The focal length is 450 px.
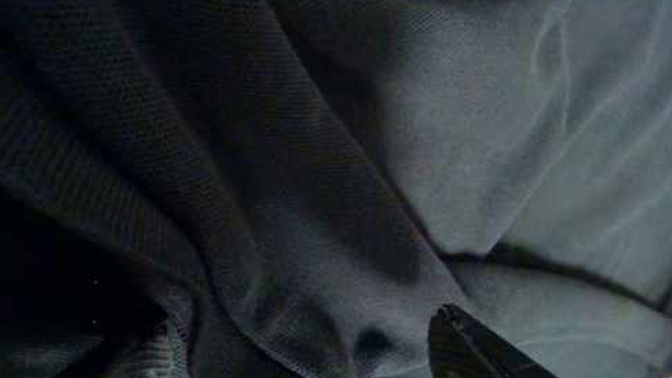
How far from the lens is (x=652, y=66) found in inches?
8.71

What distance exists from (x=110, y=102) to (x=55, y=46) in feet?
0.038

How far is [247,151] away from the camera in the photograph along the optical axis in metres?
0.098

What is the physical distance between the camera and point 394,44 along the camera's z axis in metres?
0.112

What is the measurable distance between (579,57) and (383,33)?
0.106m

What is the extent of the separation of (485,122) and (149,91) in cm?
10.8

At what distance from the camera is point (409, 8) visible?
0.368 ft

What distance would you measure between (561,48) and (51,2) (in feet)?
0.522

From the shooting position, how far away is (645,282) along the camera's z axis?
324 millimetres

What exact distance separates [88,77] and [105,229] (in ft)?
0.086

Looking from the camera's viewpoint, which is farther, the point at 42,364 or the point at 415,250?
the point at 415,250

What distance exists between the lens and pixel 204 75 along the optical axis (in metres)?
0.087

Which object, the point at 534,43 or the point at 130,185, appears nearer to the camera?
the point at 130,185

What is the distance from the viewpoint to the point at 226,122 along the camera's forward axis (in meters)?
0.093

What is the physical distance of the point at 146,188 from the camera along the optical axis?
8.2 cm

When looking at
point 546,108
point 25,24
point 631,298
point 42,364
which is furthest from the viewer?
point 631,298

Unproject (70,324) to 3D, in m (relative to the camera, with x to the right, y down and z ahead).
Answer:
(-0.053, 0.027, 0.086)

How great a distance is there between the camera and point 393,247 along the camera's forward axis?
125 millimetres

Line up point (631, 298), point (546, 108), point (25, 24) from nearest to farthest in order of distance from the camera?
point (25, 24), point (546, 108), point (631, 298)

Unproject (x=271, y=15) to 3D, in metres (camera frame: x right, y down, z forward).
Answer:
(-0.013, -0.034, 0.086)

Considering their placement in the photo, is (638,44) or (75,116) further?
(638,44)

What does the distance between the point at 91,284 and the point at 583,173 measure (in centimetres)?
20.6

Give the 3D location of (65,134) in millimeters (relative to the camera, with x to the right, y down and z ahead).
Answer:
(-46, -9, 71)
